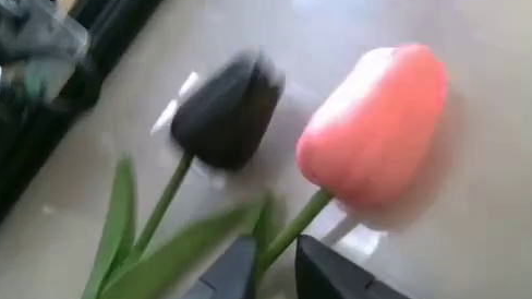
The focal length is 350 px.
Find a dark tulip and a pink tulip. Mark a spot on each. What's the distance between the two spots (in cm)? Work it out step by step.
Dark tulip: at (225, 112), depth: about 11.7 cm
Pink tulip: at (372, 122), depth: about 9.6 cm
Gap across the image: about 4.2 cm
Depth gap = 11.7 - 9.6 = 2.1 cm
Total distance = sqrt(gap across the image^2 + depth gap^2) = sqrt(4.2^2 + 2.1^2) = 4.7 cm
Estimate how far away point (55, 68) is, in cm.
20.8
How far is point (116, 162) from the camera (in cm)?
17.2
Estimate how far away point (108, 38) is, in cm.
21.0
